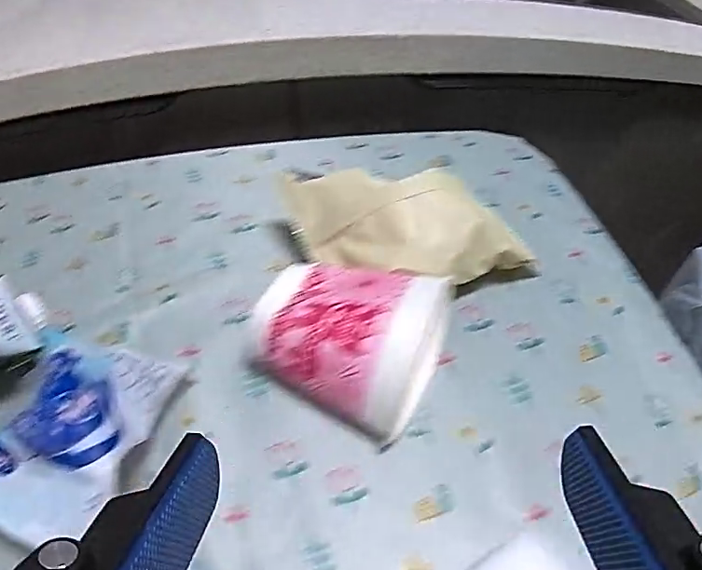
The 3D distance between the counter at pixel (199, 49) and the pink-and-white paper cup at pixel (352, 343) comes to 31 cm.
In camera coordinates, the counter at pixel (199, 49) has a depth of 43 cm.
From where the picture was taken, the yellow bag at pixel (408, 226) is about 31 cm away.
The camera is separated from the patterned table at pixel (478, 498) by 25 cm.
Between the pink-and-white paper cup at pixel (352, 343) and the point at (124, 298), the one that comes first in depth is the pink-and-white paper cup at pixel (352, 343).
